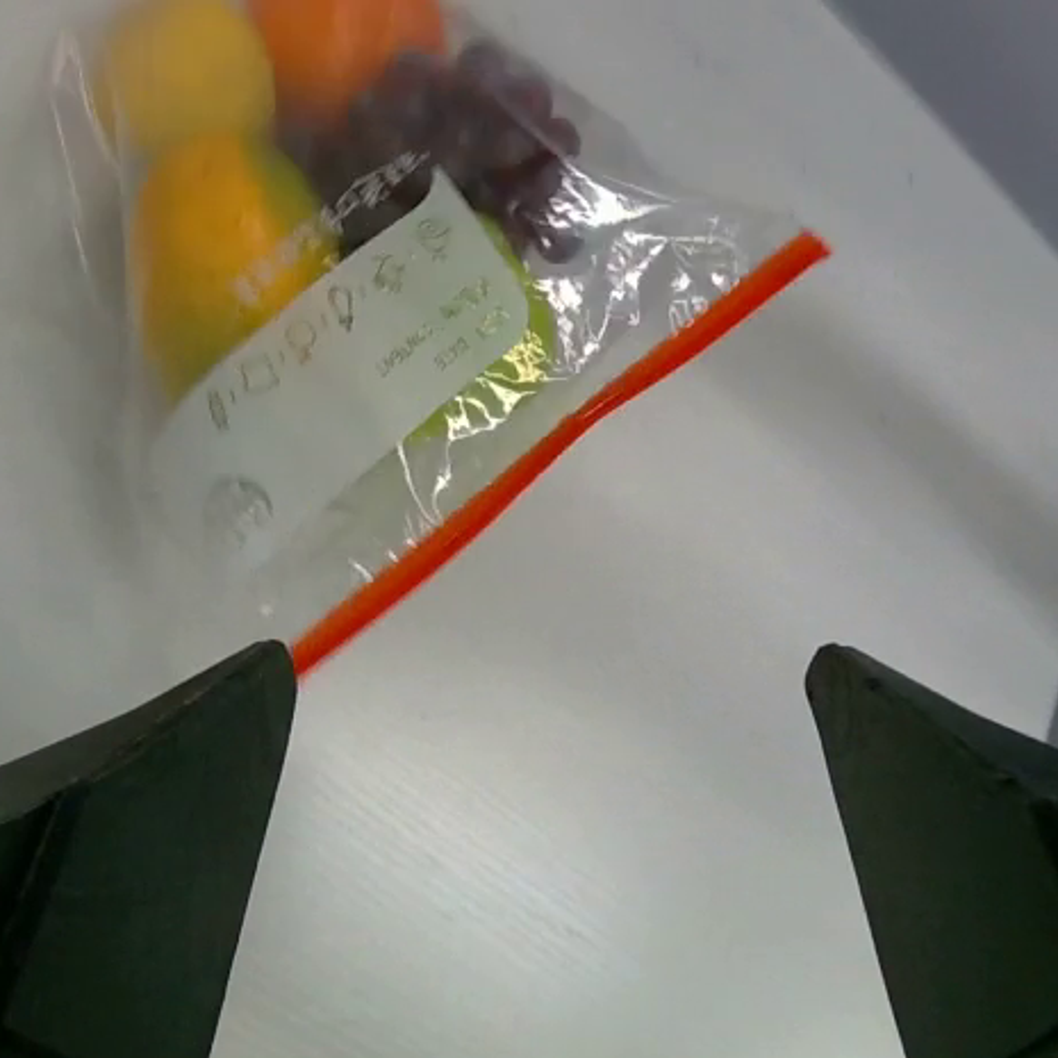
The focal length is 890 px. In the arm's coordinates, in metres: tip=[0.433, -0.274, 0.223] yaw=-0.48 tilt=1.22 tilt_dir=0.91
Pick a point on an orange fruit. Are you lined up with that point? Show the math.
Orange fruit: at (331, 46)
Where the gripper would land, going straight down: (313, 760)
Gap right in the image ≈ -0.032 m (as if seen from straight overhead; perspective puts the point's pixel right of the landing spot)
Gap up in the image ≈ 0.252 m
Image right, in the arm's axes = (cos(yaw), sin(yaw)) = (cos(-0.48), sin(-0.48)) = (0.887, -0.462)
Image up, in the arm's axes = (-sin(yaw), cos(yaw)) = (0.462, 0.887)
Move = gap right * image right + gap up * image up = -0.032 * (0.887, -0.462) + 0.252 * (0.462, 0.887) = (0.088, 0.238) m
New position = tip + move = (0.433, -0.274) + (0.088, 0.238) = (0.521, -0.036) m
Length of the move = sqrt(0.088^2 + 0.238^2) = 0.254 m
Lined up (within 0.02 m)? 0.254 >= 0.02, so no
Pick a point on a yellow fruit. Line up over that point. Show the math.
Yellow fruit: at (226, 240)
Where the gripper would land, going straight down: (313, 760)
Gap right in the image ≈ -0.057 m
Gap up in the image ≈ 0.146 m
Image right, in the arm's axes = (cos(yaw), sin(yaw)) = (cos(-0.48), sin(-0.48)) = (0.887, -0.462)
Image up, in the arm's axes = (-sin(yaw), cos(yaw)) = (0.462, 0.887)
Move = gap right * image right + gap up * image up = -0.057 * (0.887, -0.462) + 0.146 * (0.462, 0.887) = (0.017, 0.156) m
New position = tip + move = (0.433, -0.274) + (0.017, 0.156) = (0.450, -0.118) m
Length of the move = sqrt(0.017^2 + 0.156^2) = 0.157 m
Already lined up (within 0.02 m)? 0.157 >= 0.02, so no
